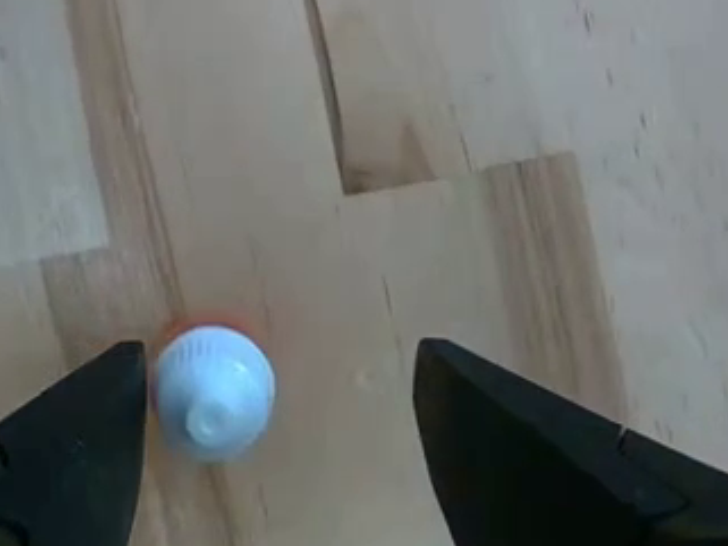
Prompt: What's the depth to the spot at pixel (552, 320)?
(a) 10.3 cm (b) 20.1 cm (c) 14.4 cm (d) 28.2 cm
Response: c

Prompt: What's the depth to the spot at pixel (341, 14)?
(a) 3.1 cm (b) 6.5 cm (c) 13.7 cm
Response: c

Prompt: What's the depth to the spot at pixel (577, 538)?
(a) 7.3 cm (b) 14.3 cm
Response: a

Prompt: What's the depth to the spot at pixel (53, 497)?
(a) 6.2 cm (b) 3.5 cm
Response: a

